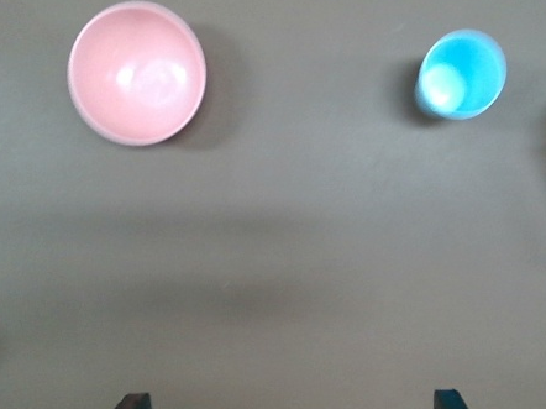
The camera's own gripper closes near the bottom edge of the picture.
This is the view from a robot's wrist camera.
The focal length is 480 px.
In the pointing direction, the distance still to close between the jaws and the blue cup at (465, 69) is 36.0 cm.
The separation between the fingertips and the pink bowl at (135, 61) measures 44.5 cm.
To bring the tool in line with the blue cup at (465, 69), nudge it right.
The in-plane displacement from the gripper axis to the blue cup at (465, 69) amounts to 16.0 cm to the right and 18.1 cm up.
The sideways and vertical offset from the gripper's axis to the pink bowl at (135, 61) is 18.5 cm to the left and 18.9 cm up.
